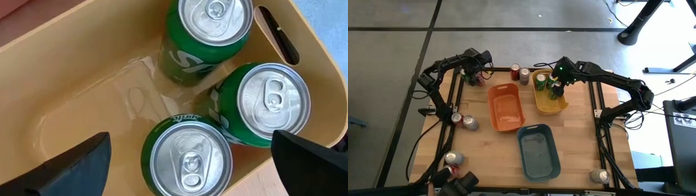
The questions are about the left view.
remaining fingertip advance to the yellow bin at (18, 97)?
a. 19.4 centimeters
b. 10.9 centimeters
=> b
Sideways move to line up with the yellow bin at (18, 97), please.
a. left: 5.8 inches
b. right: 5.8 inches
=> a
